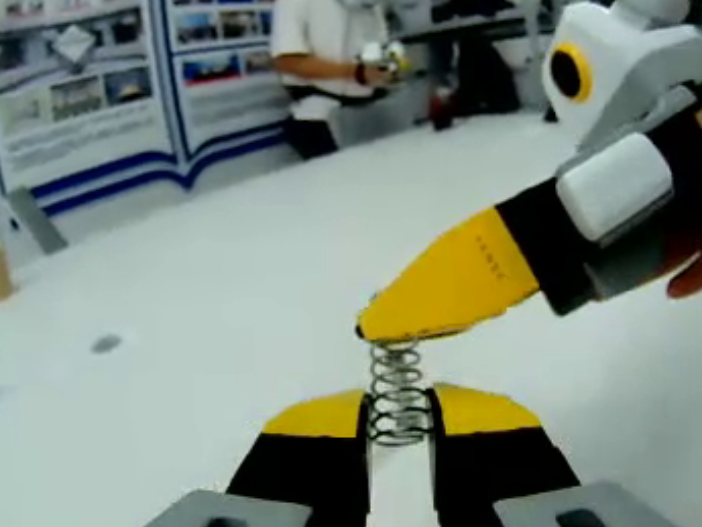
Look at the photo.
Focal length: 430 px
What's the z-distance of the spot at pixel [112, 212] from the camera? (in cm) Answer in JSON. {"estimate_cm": 196.3}
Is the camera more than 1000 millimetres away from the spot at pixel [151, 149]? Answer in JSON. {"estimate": true}
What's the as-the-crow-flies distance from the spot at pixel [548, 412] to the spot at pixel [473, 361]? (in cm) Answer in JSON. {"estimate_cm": 7.9}
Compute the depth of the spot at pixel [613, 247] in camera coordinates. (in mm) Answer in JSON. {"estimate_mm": 108}
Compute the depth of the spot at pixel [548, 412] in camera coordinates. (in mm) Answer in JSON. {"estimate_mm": 242}
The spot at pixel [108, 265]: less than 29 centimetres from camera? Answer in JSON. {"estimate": false}
